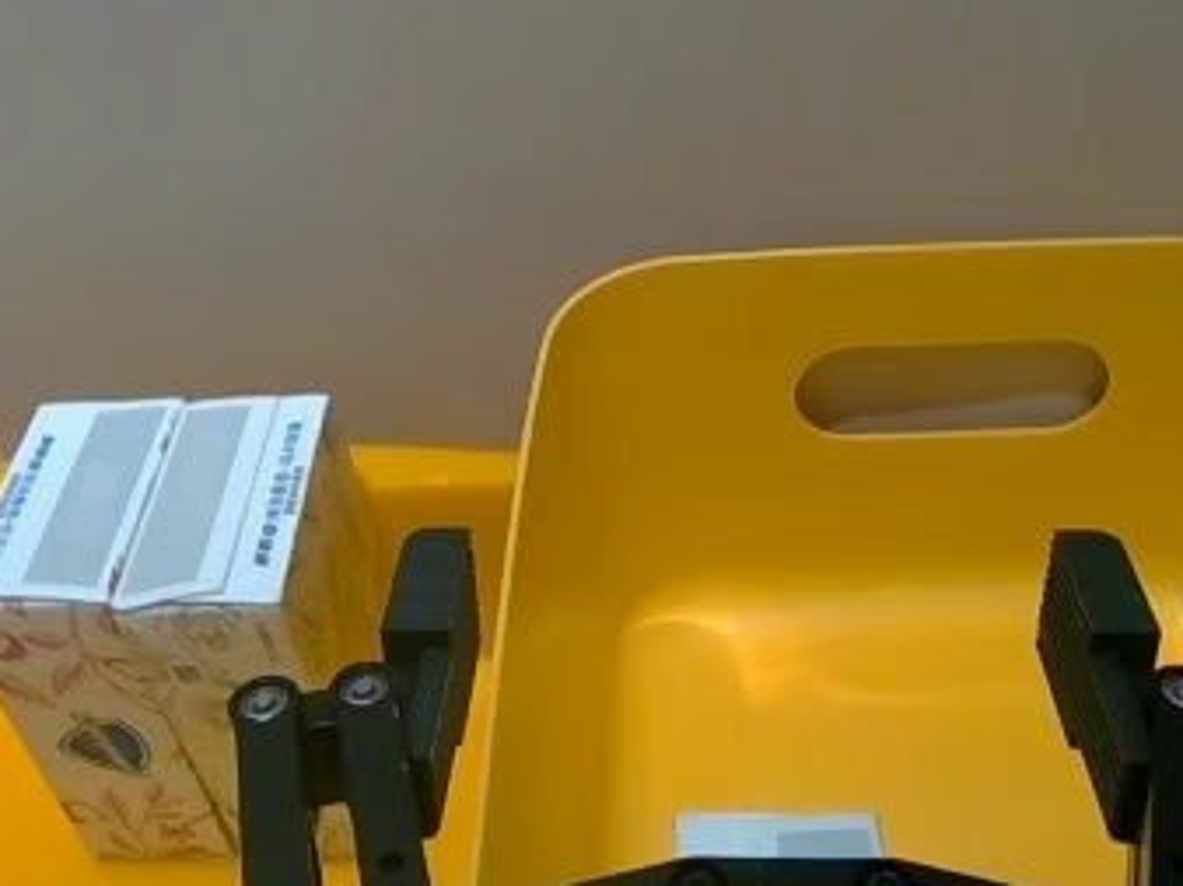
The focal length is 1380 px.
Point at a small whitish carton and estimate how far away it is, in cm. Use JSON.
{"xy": [29, 597], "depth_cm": 27.6}
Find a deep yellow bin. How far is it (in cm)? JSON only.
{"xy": [761, 611], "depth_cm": 38.9}
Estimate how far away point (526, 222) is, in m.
0.34
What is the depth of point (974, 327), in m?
0.35
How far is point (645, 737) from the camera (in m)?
0.36
